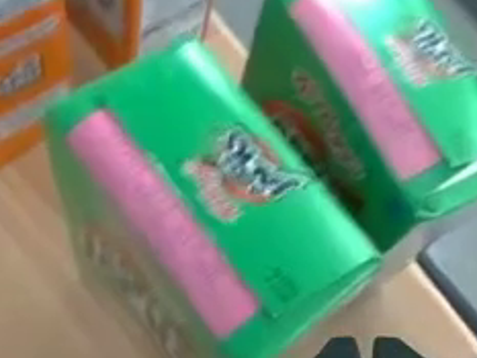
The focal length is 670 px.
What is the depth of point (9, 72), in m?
0.210
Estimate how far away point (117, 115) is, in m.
0.141
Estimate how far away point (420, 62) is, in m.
0.166
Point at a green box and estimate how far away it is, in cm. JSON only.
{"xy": [218, 236], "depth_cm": 13.9}
